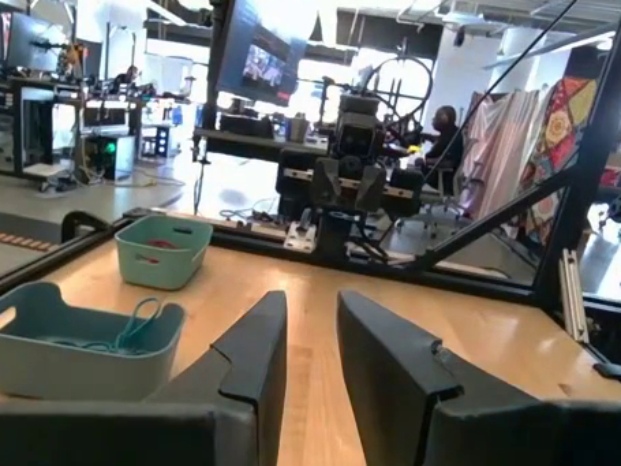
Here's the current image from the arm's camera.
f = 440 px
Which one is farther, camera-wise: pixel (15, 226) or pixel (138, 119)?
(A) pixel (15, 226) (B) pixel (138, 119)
B
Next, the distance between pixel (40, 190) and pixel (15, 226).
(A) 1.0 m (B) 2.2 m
A
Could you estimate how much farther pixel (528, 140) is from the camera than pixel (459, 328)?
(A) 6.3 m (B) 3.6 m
B
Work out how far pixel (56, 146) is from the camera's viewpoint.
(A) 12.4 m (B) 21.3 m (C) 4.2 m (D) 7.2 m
C
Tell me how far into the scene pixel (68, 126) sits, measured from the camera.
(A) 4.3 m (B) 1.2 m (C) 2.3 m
A
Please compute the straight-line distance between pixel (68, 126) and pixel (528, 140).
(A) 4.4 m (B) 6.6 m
A
